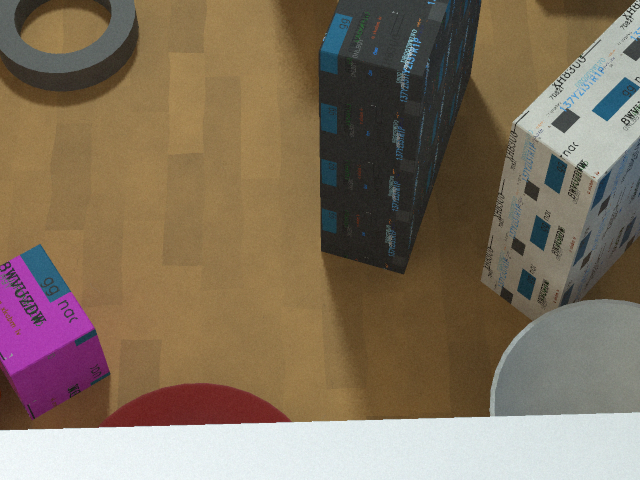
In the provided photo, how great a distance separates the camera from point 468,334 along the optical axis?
976 millimetres

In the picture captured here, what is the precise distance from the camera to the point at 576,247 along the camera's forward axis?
0.87 meters

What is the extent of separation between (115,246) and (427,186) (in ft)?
0.76

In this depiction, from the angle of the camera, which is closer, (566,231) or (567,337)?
(566,231)

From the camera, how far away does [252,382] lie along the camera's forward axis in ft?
3.15

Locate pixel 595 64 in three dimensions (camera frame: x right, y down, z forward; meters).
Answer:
(0.166, -0.106, 0.840)

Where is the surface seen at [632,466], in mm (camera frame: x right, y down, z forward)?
(87, 63, 388)

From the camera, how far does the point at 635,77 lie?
2.741ft

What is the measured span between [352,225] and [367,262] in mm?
48

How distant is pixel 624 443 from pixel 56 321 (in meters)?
0.57

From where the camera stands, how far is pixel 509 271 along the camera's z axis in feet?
3.13

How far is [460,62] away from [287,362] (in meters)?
0.24

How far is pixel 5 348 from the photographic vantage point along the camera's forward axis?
0.89 metres

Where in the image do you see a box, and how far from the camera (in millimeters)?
(388, 119), 838 millimeters

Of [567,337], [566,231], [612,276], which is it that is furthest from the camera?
[612,276]

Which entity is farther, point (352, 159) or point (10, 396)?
point (10, 396)

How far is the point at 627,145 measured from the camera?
2.663ft

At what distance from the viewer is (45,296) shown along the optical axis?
35.82 inches
